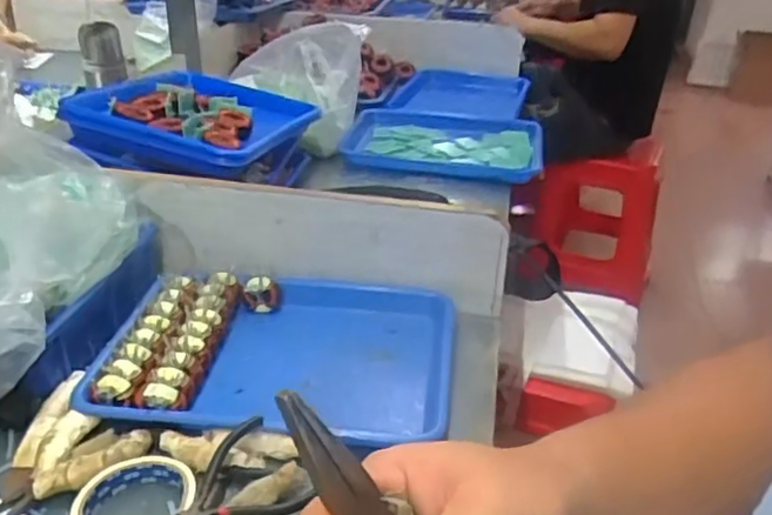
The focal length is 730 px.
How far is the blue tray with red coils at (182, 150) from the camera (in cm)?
100.2
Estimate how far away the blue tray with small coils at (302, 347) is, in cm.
72.4
